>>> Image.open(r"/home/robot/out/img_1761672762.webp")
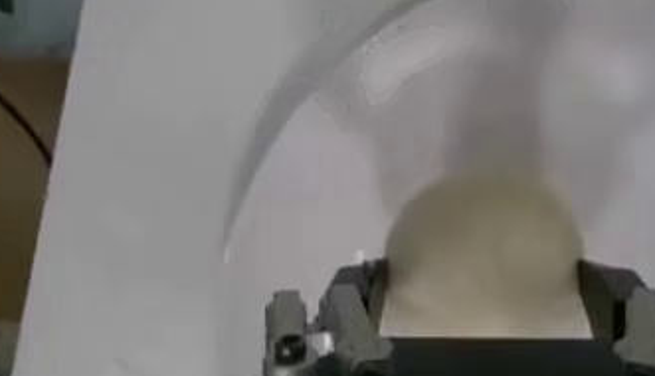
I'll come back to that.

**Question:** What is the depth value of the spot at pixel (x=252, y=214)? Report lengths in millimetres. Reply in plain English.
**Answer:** Roughly 280 mm from the viewpoint.

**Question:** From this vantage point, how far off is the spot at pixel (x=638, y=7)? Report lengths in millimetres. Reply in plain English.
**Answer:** Approximately 251 mm.

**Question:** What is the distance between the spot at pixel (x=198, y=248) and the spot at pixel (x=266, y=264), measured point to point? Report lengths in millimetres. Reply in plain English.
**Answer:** roughly 39 mm

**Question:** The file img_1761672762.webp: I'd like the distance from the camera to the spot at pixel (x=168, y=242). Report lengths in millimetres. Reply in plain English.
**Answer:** 311 mm, roughly.

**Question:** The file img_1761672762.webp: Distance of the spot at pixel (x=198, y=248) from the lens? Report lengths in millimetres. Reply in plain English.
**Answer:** 309 mm or so.

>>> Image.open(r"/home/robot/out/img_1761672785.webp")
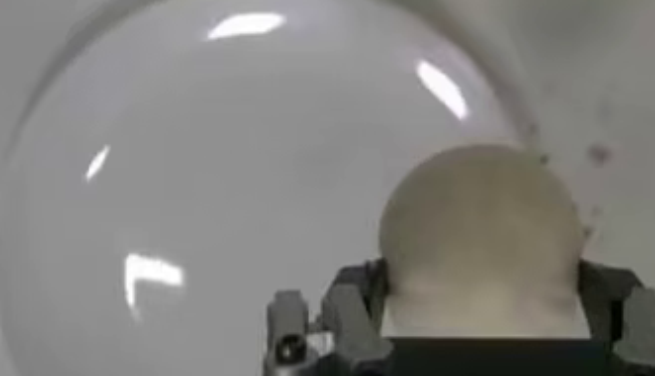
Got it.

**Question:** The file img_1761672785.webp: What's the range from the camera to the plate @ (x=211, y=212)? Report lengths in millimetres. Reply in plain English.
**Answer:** It's 419 mm away.

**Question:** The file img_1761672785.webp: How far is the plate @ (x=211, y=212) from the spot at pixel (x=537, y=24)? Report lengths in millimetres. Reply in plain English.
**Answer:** It comes to 244 mm.

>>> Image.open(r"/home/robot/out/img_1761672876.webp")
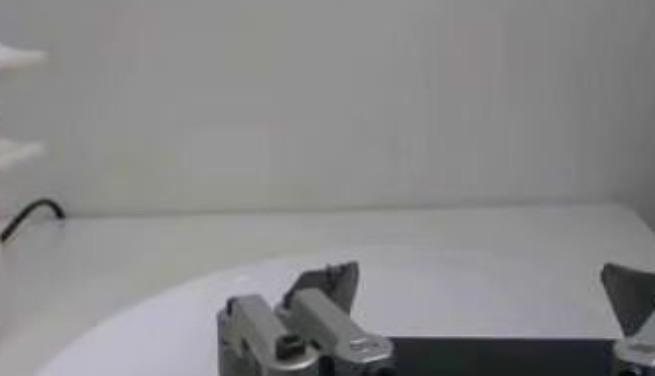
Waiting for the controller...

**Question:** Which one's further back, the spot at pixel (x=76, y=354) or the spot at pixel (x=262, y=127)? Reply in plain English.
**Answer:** The spot at pixel (x=262, y=127), by depth.

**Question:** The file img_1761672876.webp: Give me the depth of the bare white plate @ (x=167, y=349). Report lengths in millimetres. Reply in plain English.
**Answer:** 426 mm from the camera.

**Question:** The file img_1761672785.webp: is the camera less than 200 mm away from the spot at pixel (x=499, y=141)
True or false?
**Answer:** False

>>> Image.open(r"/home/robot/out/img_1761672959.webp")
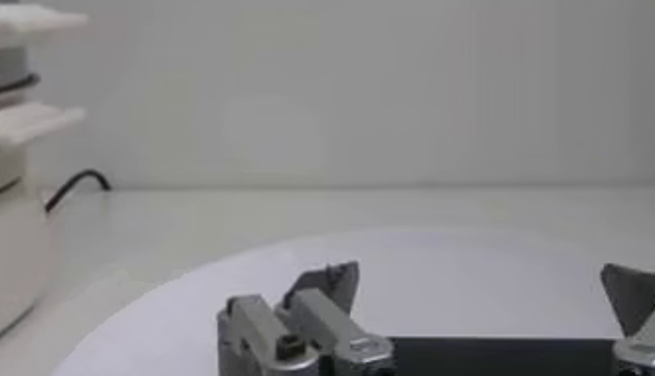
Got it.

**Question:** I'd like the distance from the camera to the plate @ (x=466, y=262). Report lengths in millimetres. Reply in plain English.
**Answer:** 448 mm.

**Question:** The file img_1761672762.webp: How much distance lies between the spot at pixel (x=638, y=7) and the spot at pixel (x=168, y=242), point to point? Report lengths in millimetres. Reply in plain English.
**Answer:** It's about 230 mm.

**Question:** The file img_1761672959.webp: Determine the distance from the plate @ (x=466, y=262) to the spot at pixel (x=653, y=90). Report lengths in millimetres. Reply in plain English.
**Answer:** About 310 mm, straight-line.

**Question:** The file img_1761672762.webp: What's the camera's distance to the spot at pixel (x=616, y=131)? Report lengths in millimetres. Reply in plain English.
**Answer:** Looks like 271 mm.

